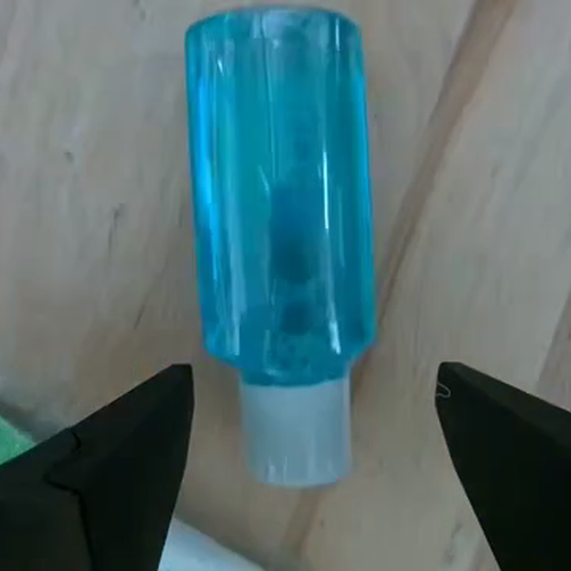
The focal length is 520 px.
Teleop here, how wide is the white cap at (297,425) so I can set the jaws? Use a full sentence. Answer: A grasp on the white cap at (297,425) requires a jaw opening of about 2.1cm.
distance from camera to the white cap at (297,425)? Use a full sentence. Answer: Seen from the camera, the white cap at (297,425) lies at a depth of 9.8cm.
